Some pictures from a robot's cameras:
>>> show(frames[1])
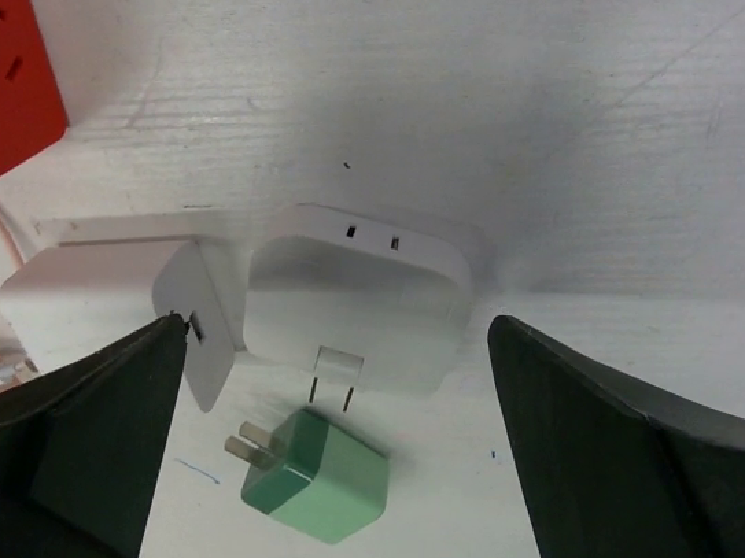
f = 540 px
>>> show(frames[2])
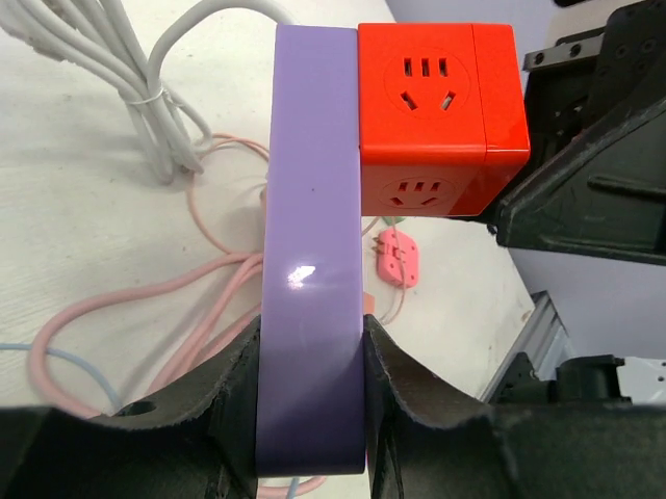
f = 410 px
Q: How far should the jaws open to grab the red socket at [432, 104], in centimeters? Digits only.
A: 5.6
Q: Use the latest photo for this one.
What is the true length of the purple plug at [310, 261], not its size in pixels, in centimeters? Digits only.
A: 14.5
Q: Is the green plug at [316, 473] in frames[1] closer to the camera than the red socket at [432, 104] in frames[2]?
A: No
